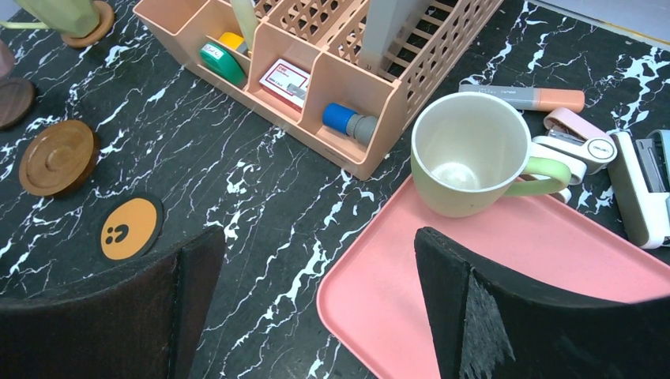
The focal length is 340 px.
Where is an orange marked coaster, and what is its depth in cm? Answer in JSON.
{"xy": [133, 220], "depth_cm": 39.6}
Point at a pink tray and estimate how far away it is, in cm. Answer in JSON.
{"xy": [570, 254], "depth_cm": 29.8}
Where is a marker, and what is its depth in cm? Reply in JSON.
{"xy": [526, 98], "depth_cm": 34.1}
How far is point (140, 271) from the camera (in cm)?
8.9
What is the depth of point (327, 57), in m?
0.32
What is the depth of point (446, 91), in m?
0.38
